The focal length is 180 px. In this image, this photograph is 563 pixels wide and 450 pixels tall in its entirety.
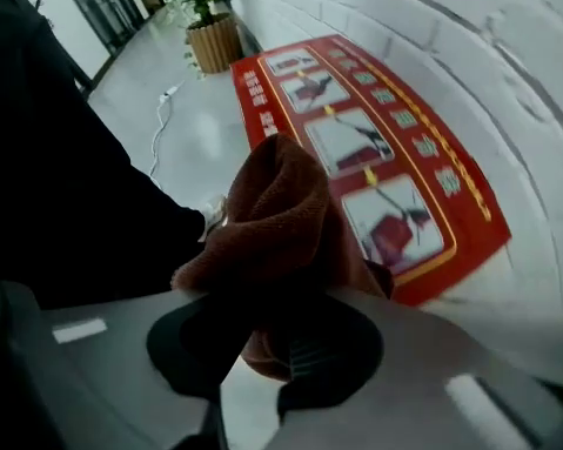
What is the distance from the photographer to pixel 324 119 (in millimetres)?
139

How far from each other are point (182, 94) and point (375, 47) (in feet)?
4.403

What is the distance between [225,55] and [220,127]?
2.111 feet

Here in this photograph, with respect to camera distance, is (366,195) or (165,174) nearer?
(366,195)

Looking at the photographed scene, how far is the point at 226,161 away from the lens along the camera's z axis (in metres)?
0.796

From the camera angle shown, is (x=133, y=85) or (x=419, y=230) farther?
(x=133, y=85)

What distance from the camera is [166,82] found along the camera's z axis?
103.2cm

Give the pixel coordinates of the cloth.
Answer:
(279, 214)

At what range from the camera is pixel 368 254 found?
0.109m

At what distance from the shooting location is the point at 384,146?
0.123 m

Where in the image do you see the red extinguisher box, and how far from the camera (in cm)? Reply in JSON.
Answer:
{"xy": [367, 139], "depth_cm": 12.8}

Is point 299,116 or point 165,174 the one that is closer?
point 299,116

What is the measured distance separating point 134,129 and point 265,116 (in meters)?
1.457

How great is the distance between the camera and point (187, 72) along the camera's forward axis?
1026 mm

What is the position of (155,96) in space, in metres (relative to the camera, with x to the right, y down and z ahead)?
(-1.027, -1.004, 1.003)

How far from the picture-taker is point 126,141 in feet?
3.058

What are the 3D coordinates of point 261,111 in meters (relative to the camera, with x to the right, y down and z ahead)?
(-0.020, -0.114, 0.154)

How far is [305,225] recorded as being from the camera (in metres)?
0.092

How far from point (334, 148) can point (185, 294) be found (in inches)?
5.55
